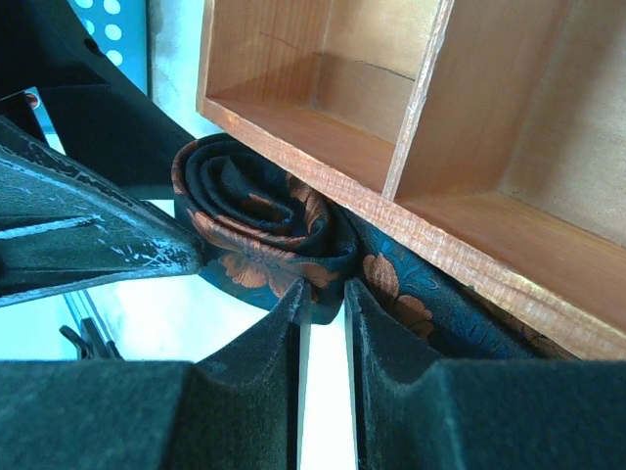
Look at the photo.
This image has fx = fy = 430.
Looking through the camera, pixel (380, 366) is about 7cm away.
Looking through the camera, pixel (598, 379) is about 3cm away.
Looking through the camera, pixel (110, 401) is about 3cm away.
Looking through the camera, pixel (587, 287) is about 7cm away.
